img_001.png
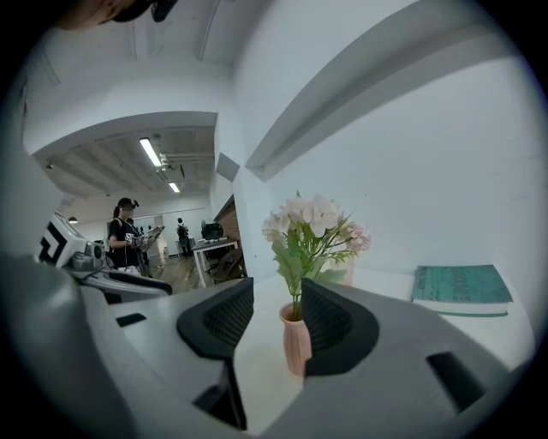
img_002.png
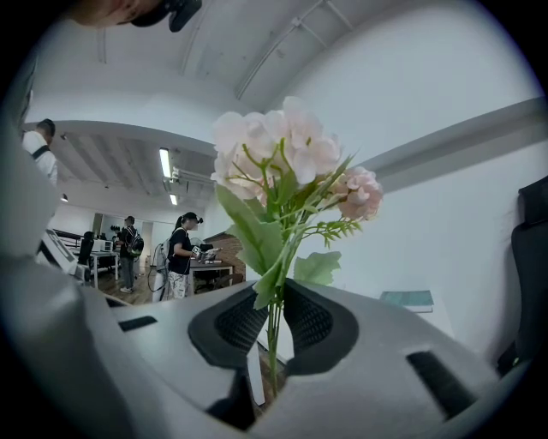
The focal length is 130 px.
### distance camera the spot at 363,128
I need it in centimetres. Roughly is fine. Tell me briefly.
Depth: 56 centimetres.

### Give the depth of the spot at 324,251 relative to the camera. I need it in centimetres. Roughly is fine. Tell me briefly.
Roughly 88 centimetres from the viewpoint.

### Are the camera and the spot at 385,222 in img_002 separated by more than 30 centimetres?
yes

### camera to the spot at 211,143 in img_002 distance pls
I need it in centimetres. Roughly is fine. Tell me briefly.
It's 119 centimetres away.

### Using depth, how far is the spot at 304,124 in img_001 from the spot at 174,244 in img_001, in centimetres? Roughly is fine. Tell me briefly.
They're about 597 centimetres apart.

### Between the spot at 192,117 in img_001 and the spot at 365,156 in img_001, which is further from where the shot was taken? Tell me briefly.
The spot at 192,117 in img_001 is further.

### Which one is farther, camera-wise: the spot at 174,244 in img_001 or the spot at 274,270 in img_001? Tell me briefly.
The spot at 174,244 in img_001 is further.

